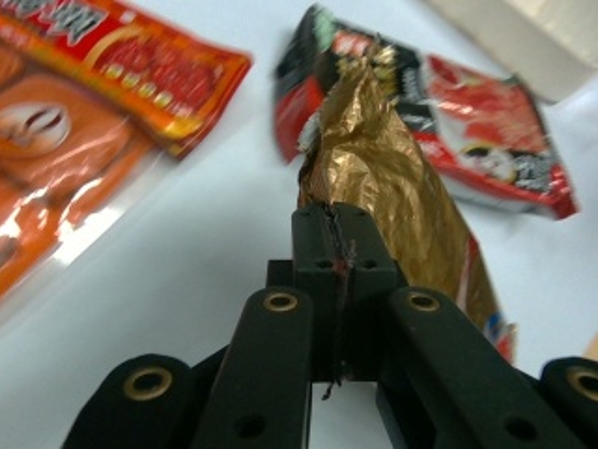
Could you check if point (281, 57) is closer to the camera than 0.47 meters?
yes
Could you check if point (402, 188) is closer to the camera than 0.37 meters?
yes
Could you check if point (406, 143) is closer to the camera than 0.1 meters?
no
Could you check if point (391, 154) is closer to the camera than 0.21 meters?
yes
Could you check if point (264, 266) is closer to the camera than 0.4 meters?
yes
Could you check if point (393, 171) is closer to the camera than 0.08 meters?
no
